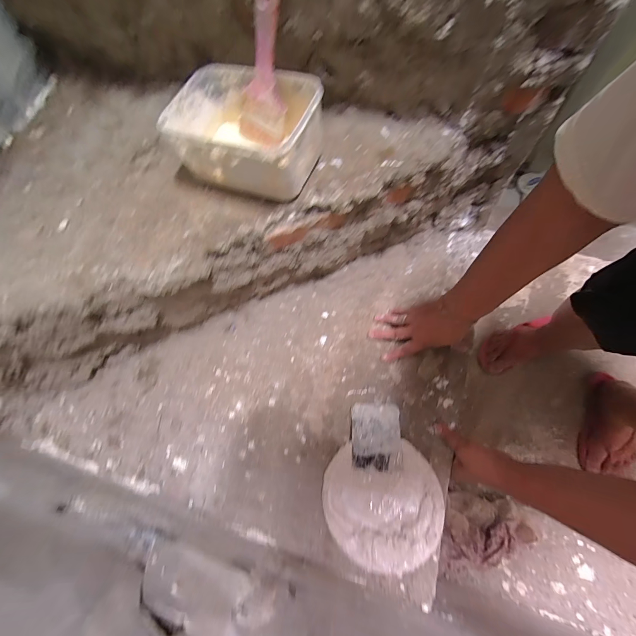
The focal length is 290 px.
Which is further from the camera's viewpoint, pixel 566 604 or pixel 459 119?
pixel 566 604

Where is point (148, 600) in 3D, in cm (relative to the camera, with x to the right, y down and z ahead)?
(-14.3, 23.9, 24.7)

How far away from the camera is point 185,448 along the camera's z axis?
1.592 ft

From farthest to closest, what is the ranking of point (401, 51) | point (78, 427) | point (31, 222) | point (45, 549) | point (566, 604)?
point (566, 604)
point (78, 427)
point (31, 222)
point (401, 51)
point (45, 549)

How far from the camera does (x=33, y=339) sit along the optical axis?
0.396 meters

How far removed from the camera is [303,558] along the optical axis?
0.420m

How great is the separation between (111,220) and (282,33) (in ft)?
1.135

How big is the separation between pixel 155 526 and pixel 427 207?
610 mm

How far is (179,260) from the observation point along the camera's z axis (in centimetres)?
39.0

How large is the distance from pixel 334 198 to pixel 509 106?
272 mm

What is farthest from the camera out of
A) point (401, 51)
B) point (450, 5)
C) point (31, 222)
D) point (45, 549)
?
point (31, 222)

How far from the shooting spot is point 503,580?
56.9 cm

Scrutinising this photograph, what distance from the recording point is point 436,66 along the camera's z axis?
0.380 m

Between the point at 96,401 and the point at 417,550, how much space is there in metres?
0.555

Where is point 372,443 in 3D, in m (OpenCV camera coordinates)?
(0.087, 0.200, 0.467)

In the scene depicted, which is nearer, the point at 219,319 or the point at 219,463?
the point at 219,463

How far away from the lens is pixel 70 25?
46.3cm

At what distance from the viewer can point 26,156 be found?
1.541 ft

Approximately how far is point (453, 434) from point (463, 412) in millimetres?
288

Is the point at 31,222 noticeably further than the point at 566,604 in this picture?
No

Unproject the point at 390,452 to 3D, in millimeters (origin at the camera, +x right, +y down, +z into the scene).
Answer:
(113, 210, 457)

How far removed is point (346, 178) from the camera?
0.418 metres

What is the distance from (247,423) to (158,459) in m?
0.151
